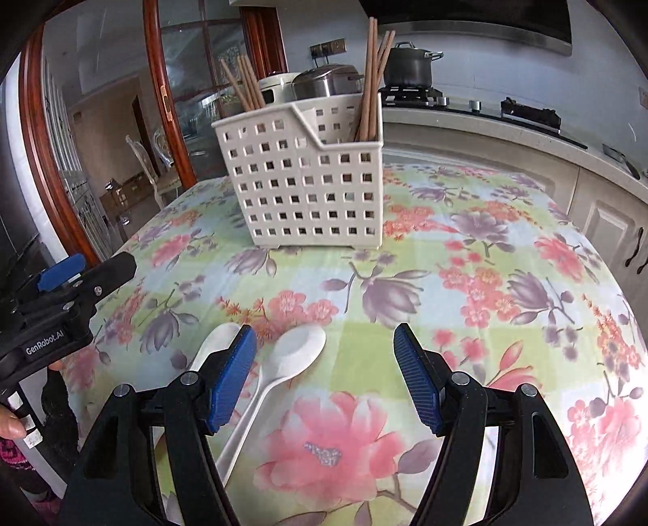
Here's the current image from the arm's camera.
camera distance difference the surface at x=161, y=198 vs the surface at x=254, y=230: 1854mm.
farthest of the surface at x=338, y=342 and the surface at x=294, y=198: The surface at x=294, y=198.
straight-line distance the surface at x=254, y=230 to the surface at x=286, y=173: 80mm.
the surface at x=231, y=242 distance from viewpoint: 305mm.
